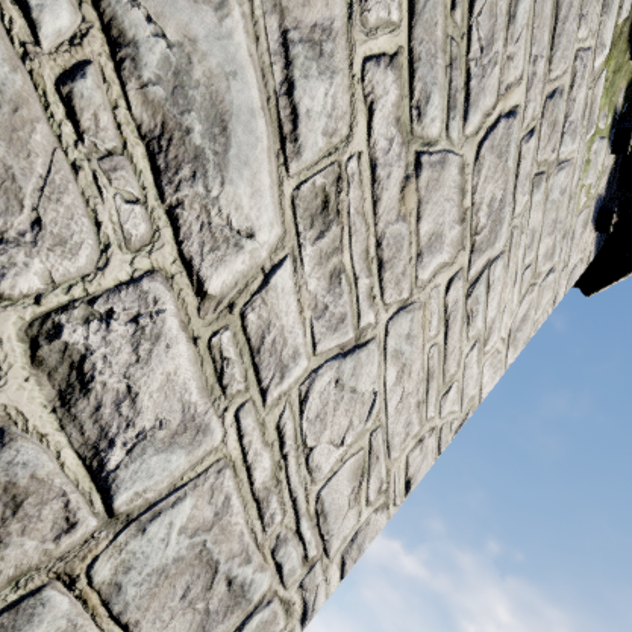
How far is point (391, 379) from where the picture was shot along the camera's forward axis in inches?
131

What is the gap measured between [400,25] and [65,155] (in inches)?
71.7

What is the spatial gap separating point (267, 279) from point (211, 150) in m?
0.58

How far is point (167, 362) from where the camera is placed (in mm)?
1842

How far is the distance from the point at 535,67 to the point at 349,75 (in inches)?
92.6

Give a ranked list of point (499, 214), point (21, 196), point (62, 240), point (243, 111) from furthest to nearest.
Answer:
point (499, 214) > point (243, 111) > point (62, 240) > point (21, 196)

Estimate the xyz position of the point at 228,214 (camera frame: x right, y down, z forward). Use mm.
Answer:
(-343, -380, 1936)

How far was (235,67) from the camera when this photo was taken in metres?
1.84

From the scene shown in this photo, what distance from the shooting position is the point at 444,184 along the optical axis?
129 inches

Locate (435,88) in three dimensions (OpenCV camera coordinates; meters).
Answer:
(0.66, -1.24, 2.92)

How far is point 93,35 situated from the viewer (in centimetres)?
144

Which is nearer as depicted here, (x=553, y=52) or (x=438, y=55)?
(x=438, y=55)

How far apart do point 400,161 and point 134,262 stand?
1706 mm

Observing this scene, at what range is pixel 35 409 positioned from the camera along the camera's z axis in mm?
1480

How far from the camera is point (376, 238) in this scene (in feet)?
9.16

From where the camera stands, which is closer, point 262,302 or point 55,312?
point 55,312

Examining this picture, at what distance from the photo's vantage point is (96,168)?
1509 mm

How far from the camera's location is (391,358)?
3.26 m

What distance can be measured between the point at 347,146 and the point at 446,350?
6.87ft

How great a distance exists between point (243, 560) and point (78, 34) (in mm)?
2350

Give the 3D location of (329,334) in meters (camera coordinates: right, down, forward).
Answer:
(0.07, 0.11, 2.64)

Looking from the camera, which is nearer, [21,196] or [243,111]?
[21,196]

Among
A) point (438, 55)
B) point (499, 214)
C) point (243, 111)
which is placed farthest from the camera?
point (499, 214)
